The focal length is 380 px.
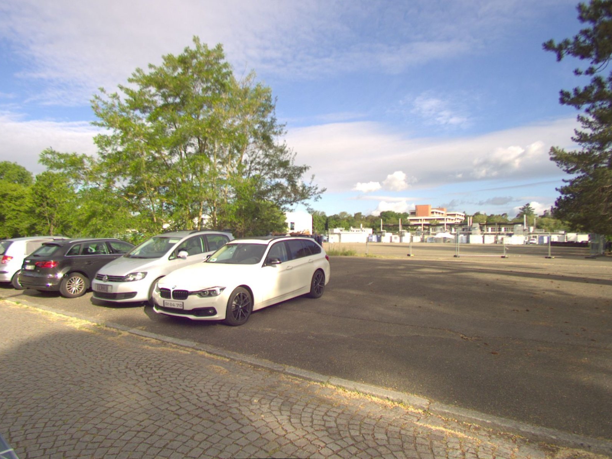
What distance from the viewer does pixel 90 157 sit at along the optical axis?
49.0 ft

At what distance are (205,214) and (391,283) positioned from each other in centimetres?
1208

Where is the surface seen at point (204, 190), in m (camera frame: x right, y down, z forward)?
(-3.84, -1.43, 14.19)

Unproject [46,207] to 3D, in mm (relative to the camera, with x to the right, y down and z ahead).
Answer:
(-40811, -3334, 57035)

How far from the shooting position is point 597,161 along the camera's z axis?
38.9m

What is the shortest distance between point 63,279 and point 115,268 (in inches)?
84.1

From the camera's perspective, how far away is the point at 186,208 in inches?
584

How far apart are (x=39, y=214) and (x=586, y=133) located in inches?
2869

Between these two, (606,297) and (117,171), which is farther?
(117,171)

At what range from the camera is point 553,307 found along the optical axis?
315 inches

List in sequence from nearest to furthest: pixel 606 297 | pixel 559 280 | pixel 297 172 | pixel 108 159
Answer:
pixel 606 297, pixel 559 280, pixel 108 159, pixel 297 172

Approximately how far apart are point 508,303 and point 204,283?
6.24 m

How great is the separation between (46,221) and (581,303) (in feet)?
229

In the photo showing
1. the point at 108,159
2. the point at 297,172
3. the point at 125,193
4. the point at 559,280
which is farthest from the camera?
the point at 297,172

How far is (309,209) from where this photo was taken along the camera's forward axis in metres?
19.9

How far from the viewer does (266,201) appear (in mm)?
22489

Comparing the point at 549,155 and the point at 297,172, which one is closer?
the point at 297,172

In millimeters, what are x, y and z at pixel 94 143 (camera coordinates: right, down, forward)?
(-9932, -3936, 17201)

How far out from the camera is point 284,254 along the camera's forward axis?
7.94 meters

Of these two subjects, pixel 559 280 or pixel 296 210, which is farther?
pixel 296 210

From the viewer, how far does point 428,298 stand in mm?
8911

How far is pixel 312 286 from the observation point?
8.57 meters

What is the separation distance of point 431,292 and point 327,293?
101 inches
